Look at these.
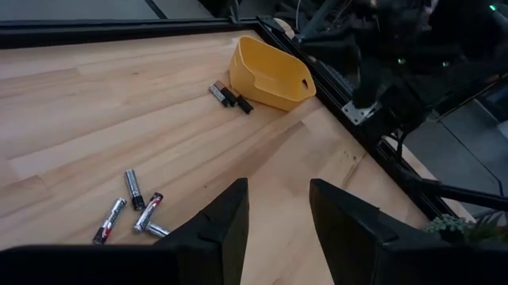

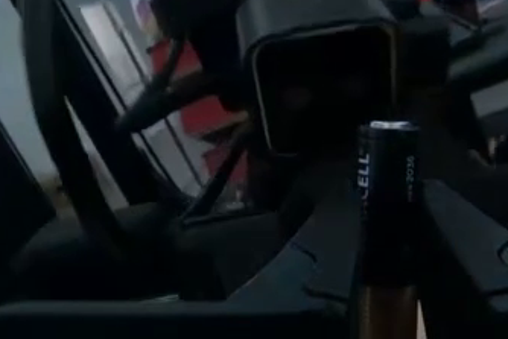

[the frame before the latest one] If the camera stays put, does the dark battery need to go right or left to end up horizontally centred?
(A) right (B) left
(A) right
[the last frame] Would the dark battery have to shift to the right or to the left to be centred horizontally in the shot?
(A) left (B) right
(A) left
